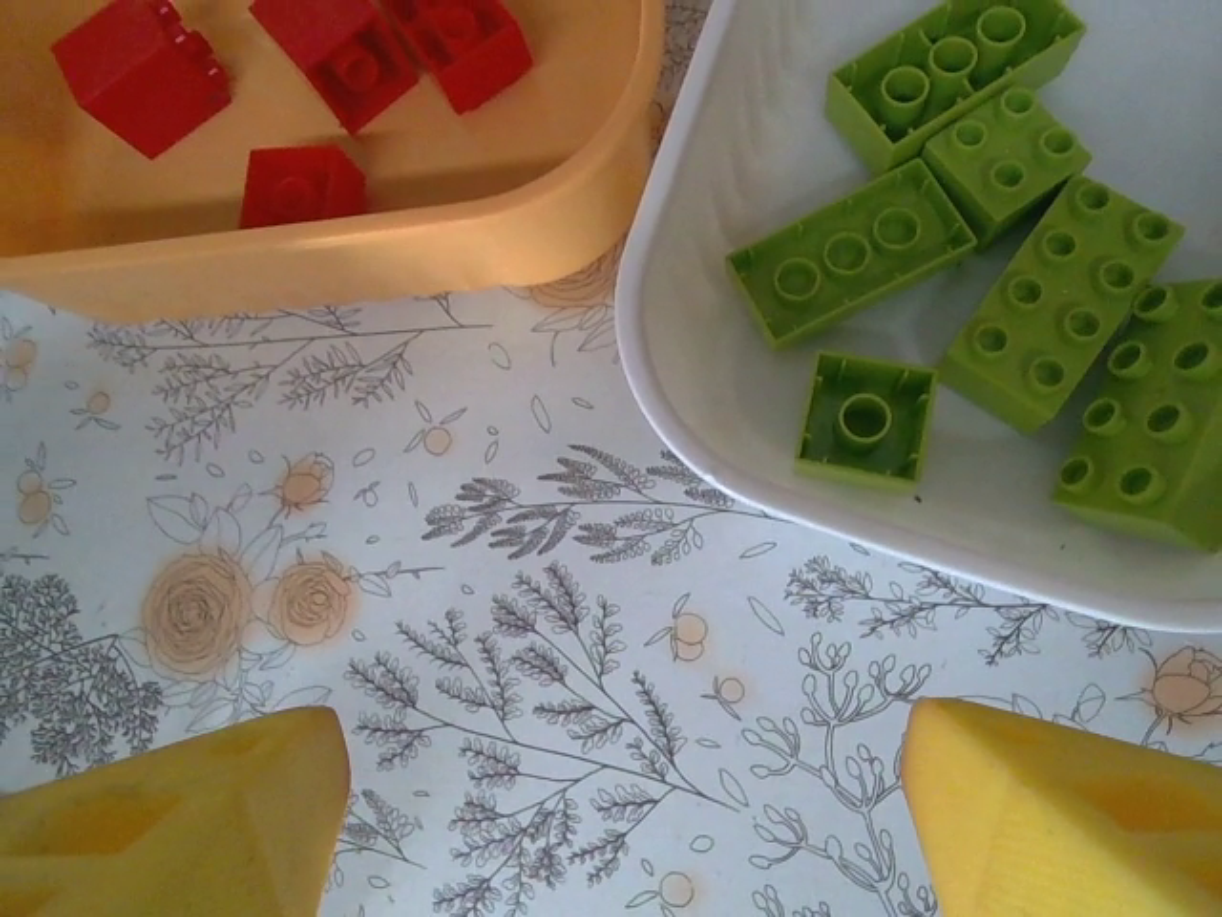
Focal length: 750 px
The span of the glossy lime brick seen at (x=1058, y=304) from edge to edge is 31 mm.
Looking at the white tray seen at (x=753, y=157) and the glossy lime brick seen at (x=1058, y=304), what sits nearer the lens is the glossy lime brick.
The longest measurement of the oblong lime green plastic brick seen at (x=892, y=234) is around 62 mm.
From the viewpoint of this photo, the oblong lime green plastic brick seen at (x=892, y=234) is 215 mm away.
